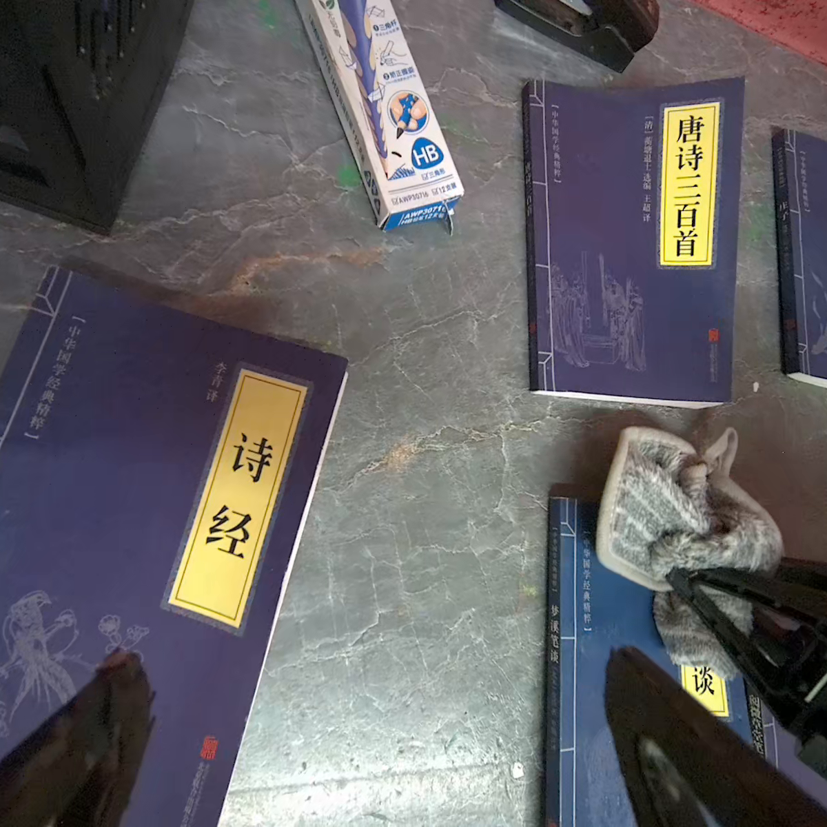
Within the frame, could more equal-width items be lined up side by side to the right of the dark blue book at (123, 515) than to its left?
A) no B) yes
B
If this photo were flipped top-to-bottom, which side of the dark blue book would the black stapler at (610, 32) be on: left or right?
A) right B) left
A
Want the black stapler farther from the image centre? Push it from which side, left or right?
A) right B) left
B
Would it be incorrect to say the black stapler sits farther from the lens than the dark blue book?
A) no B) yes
A
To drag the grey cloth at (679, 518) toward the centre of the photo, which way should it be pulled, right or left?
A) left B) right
A
